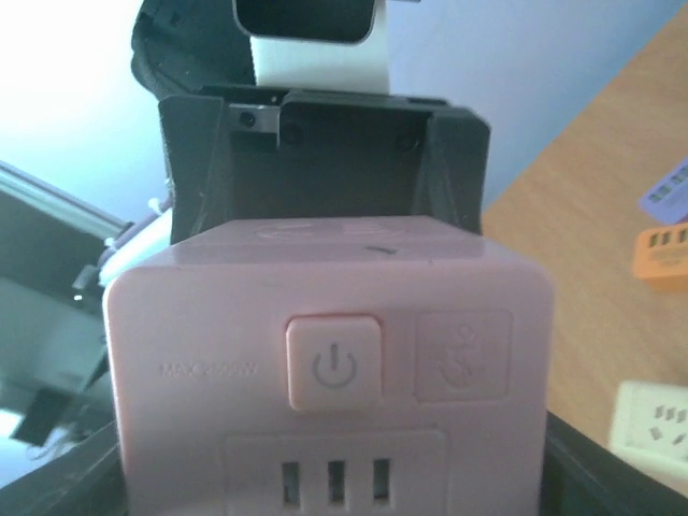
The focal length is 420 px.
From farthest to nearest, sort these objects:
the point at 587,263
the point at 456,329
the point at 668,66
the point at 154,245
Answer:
the point at 668,66 > the point at 587,263 > the point at 154,245 > the point at 456,329

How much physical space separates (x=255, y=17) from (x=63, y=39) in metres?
0.56

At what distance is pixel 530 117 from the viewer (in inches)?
24.83

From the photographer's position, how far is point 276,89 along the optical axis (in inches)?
5.88

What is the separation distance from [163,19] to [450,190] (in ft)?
0.52

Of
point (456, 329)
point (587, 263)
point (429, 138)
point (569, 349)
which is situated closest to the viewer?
point (456, 329)

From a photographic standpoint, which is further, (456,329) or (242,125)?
(242,125)

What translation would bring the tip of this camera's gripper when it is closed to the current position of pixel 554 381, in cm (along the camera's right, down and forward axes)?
(21.1, 9.1, 32.0)

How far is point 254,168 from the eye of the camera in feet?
0.48

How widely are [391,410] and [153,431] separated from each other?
0.03 metres

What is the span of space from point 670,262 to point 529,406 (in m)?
0.37

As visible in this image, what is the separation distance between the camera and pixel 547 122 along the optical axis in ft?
2.08

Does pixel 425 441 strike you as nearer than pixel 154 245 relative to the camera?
Yes

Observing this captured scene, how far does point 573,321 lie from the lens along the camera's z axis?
42.8cm

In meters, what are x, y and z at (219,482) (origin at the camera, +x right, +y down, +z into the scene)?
(-0.018, 0.033, 0.061)

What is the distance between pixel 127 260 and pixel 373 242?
0.35 metres

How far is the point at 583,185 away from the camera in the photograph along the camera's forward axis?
505 mm

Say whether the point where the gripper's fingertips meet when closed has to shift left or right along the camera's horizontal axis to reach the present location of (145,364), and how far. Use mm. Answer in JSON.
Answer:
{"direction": "left", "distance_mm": 27}

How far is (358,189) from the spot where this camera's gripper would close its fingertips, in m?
0.08

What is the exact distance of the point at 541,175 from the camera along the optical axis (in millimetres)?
582

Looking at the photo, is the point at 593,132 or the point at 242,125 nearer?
the point at 242,125

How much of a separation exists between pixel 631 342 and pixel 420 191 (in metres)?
0.33

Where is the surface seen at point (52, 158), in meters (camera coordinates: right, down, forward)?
(-0.425, -0.142, 0.615)

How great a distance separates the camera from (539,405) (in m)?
0.06

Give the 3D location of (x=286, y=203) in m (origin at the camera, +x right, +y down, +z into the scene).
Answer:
(-0.019, -0.018, 0.150)

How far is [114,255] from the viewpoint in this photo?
405 millimetres

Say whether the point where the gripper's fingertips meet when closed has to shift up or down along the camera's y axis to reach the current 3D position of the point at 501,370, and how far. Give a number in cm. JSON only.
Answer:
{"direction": "up", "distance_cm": 1.7}
